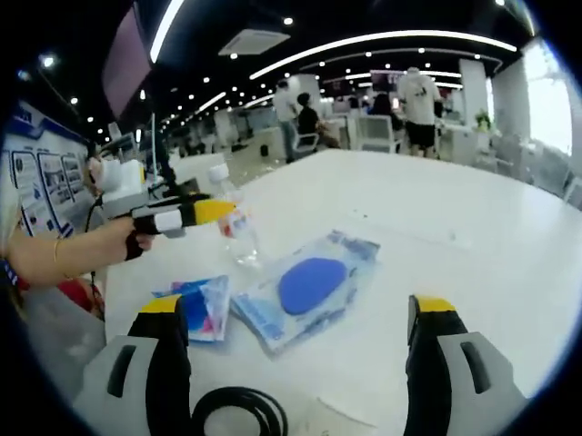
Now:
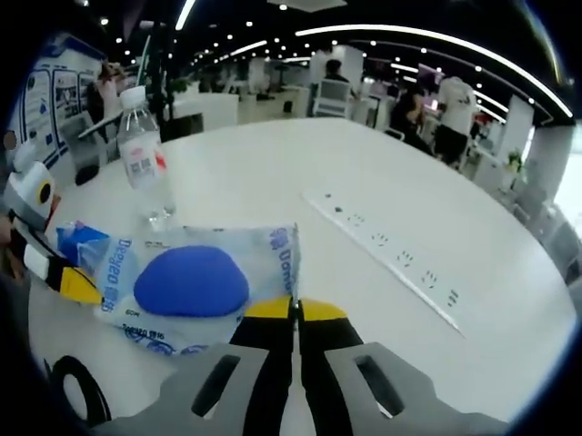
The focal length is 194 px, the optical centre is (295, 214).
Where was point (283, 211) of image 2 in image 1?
[335, 227]
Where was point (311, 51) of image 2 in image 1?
[268, 89]
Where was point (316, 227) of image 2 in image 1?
[359, 228]
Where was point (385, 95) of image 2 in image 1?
[349, 110]
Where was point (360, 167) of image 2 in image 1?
[363, 184]
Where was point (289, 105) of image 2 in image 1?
[265, 149]
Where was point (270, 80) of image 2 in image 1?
[238, 129]
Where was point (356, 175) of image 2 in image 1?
[364, 191]
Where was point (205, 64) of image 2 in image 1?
[173, 128]
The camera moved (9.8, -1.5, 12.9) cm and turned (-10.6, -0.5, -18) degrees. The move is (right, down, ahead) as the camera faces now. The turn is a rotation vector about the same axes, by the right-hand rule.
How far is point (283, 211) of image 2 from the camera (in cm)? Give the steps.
In image 1: (335, 227)
Lens distortion: small
With the camera's turn undone = (335, 227) rotated by (10.6, 0.5, 18) degrees = (336, 204)
Shift in x = 336 − 283 = 53 px
Pixels from centre = 336 − 295 = 41 px
Depth = (focal length × move right − pixels from centre × move ahead) ÷ shift = (194 × 9.8 − 41 × 12.9) ÷ 53 = (1901.2 − 528.9) ÷ 53 = 1372.3 ÷ 53 = 25.9 cm
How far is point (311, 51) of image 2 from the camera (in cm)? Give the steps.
In image 1: (268, 89)
Lens distortion: too large to triangulate
Depth by eye ≈ 349.6 cm
